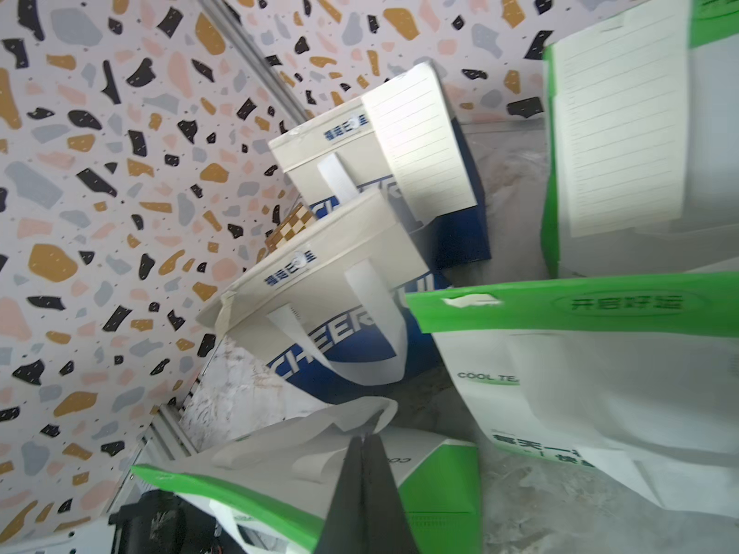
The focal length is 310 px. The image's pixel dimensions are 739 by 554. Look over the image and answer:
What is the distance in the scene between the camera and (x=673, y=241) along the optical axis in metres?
0.24

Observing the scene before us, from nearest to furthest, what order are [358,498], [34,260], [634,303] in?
[358,498], [634,303], [34,260]

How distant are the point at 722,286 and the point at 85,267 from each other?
0.79 m

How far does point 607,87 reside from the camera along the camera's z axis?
203mm

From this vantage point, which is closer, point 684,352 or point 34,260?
point 684,352

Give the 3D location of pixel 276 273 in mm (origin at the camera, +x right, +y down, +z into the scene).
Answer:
(-79, -3, 264)

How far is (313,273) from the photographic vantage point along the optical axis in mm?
271

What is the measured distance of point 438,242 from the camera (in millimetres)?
399

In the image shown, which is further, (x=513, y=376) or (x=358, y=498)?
(x=513, y=376)

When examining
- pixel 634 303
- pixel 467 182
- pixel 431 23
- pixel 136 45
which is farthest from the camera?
pixel 136 45

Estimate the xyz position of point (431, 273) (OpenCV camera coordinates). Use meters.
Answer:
(0.055, -0.003, 0.277)

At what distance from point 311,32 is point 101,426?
839 millimetres

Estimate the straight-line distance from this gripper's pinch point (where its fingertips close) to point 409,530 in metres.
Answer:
0.04

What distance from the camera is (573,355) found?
15.5cm

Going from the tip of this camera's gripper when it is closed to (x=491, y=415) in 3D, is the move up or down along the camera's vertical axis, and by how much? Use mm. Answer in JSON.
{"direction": "down", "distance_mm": 55}

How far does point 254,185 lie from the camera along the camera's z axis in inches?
30.14

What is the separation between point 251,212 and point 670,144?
756mm

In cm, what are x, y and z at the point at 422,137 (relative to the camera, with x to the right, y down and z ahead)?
(5.0, -12.4, 29.7)

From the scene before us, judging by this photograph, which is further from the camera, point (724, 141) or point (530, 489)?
point (530, 489)

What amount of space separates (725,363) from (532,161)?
417 mm

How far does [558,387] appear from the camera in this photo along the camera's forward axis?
161 millimetres

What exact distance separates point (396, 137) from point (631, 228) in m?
0.21

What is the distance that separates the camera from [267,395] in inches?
21.90

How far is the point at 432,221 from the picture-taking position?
363 mm

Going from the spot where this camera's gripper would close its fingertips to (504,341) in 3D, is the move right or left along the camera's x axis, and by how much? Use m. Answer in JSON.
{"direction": "right", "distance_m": 0.075}

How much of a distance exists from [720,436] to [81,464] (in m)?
0.92

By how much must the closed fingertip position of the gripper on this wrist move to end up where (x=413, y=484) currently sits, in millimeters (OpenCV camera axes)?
(33, 94, 136)
